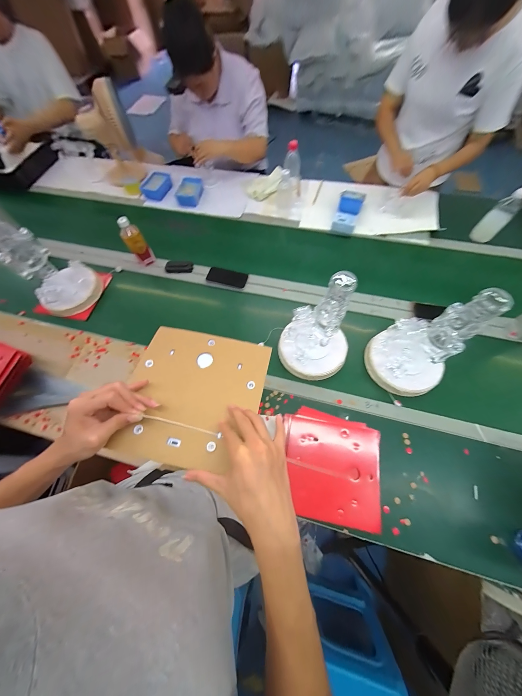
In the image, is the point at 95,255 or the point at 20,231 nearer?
the point at 20,231

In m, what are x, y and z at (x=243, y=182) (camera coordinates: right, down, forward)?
(-0.087, -0.819, 1.151)

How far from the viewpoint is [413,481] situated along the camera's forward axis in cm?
59.8

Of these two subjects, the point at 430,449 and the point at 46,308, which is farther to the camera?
the point at 46,308

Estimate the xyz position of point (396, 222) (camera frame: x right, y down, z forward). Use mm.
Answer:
(603, -560, 1040)

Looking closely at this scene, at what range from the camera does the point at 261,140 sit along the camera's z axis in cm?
107.3

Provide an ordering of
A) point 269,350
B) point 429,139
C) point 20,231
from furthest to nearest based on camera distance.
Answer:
point 429,139, point 20,231, point 269,350

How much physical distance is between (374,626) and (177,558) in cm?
119.2

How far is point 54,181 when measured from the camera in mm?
1279

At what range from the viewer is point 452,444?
0.630 m

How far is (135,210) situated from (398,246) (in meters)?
1.200

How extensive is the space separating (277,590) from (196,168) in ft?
4.930

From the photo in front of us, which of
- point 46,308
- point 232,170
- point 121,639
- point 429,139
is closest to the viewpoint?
point 121,639

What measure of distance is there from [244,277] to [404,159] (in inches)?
34.79

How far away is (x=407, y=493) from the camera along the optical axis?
1.930 ft

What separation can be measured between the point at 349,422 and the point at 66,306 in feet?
3.319

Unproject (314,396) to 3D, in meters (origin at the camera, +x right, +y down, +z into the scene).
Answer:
(0.160, 0.146, 0.699)

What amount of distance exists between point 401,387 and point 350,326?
0.830 ft

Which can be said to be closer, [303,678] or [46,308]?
[303,678]

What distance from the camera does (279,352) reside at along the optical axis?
2.509ft

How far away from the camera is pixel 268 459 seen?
27.2cm

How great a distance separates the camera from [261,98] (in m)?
0.995

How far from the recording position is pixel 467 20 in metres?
0.602
